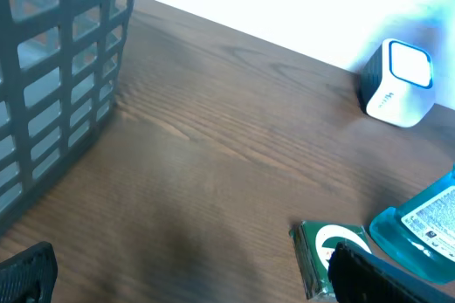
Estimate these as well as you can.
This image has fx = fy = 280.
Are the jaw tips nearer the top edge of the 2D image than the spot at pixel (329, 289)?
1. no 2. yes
2
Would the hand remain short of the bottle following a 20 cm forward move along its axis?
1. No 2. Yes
1
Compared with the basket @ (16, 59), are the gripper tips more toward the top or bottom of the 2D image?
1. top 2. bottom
2
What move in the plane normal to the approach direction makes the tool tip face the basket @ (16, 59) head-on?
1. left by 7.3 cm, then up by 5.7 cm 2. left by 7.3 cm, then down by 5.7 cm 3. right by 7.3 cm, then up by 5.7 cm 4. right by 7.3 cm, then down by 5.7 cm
1
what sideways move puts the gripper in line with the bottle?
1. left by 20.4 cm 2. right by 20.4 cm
2
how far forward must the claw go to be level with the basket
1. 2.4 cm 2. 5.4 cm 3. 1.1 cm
2
